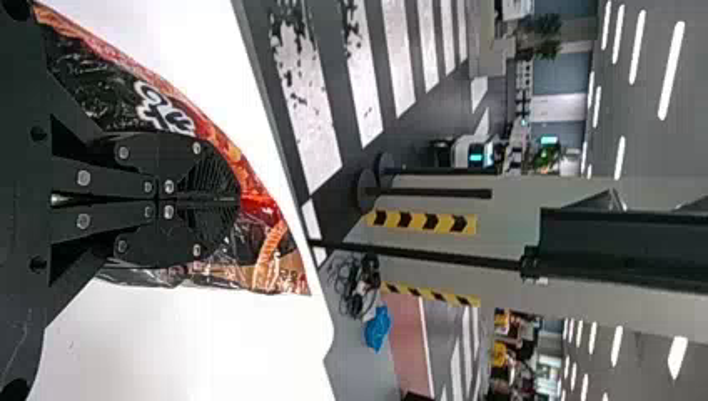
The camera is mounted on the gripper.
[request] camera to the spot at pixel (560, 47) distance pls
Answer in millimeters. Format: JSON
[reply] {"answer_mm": 12570}
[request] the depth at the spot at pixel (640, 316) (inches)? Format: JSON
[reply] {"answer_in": 84.1}
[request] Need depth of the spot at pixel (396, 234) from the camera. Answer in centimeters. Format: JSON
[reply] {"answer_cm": 269.7}
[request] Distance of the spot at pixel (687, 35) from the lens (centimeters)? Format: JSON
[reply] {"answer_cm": 443.4}
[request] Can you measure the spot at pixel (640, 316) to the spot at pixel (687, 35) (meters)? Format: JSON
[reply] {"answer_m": 4.285}
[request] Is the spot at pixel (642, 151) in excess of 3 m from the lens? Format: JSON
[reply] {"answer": true}
